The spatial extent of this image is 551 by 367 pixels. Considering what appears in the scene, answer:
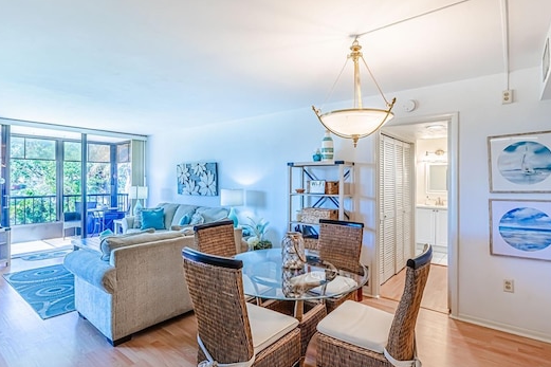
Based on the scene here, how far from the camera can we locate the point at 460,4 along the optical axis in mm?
1716

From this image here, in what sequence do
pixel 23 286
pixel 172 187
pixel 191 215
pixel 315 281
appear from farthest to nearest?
pixel 172 187 → pixel 191 215 → pixel 23 286 → pixel 315 281

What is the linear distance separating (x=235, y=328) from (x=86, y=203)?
5874 mm

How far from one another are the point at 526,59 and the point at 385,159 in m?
1.68

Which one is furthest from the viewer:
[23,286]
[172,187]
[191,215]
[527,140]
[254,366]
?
[172,187]

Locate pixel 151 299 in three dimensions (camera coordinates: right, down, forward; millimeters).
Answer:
(-1129, 1055, 2790)

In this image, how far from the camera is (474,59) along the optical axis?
8.19 feet

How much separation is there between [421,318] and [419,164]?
371 centimetres

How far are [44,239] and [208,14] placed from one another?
6.37 metres

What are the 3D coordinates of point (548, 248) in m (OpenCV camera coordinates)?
(2.35, 0.55, 2.64)

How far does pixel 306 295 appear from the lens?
6.16ft

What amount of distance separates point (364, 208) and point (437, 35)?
2.09 meters

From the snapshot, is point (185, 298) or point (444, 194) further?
point (444, 194)

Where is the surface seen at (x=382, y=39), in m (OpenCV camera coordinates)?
(0.78, -1.05, 2.16)

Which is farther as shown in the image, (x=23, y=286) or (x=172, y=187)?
(x=172, y=187)

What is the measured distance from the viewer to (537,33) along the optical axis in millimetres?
2041

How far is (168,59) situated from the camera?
2525mm

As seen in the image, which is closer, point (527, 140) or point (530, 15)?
point (530, 15)

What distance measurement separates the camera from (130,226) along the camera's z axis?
18.6 feet

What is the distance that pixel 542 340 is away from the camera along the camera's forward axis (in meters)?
2.68

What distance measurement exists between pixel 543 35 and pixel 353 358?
2.47m

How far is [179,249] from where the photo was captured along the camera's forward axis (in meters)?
2.98

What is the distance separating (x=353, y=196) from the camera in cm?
373
